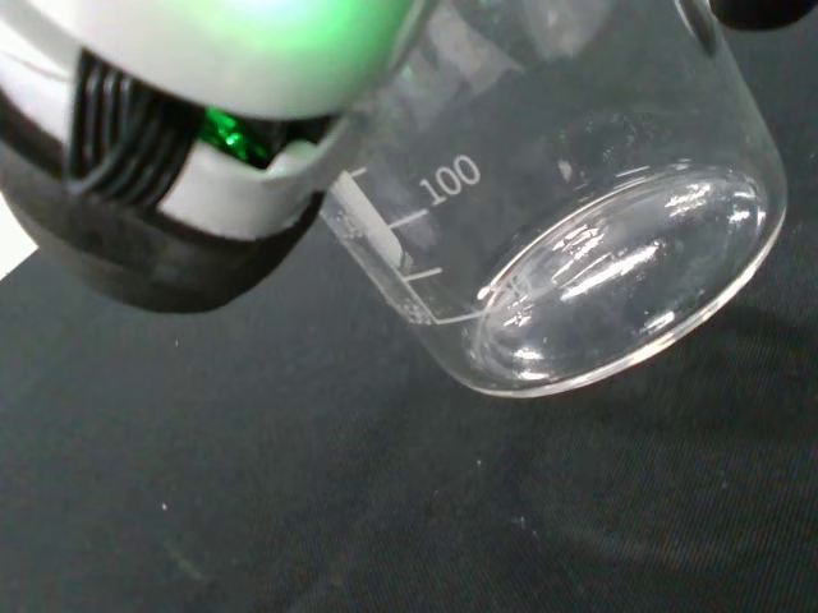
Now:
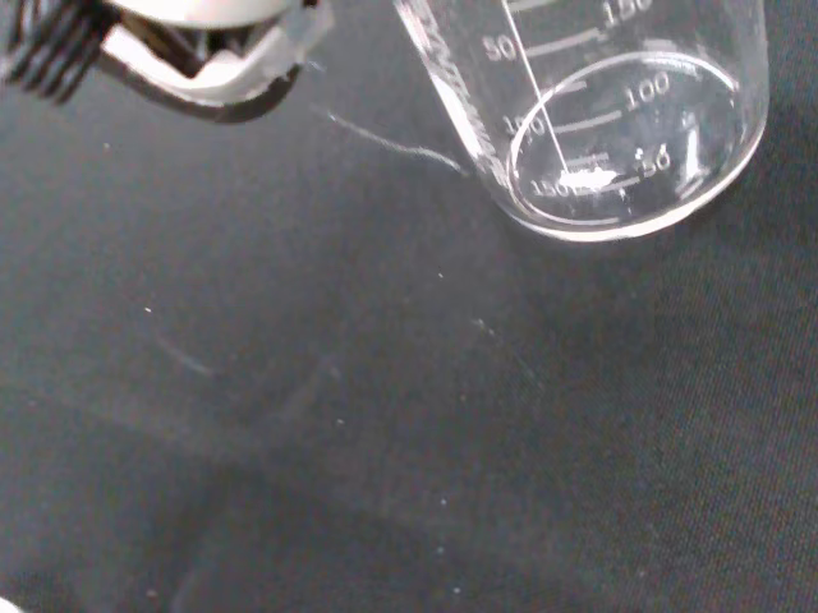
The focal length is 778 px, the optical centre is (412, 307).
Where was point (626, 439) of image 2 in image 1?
out of view
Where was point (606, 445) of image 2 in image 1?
out of view
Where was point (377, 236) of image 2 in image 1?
[407, 419]
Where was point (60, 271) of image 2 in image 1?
[93, 465]
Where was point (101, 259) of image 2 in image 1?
[133, 453]
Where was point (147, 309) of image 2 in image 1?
[163, 505]
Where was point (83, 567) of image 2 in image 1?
out of view
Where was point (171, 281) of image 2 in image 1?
[192, 474]
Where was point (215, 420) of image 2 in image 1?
out of view
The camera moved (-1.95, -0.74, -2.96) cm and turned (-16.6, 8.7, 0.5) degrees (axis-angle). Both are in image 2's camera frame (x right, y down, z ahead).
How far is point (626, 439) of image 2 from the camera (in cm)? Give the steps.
Match in image 1: out of view, so can't triangulate
Depth ≈ 15.0 cm
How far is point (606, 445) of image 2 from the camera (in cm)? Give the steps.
Match in image 1: out of view, so can't triangulate
Depth ≈ 15.1 cm
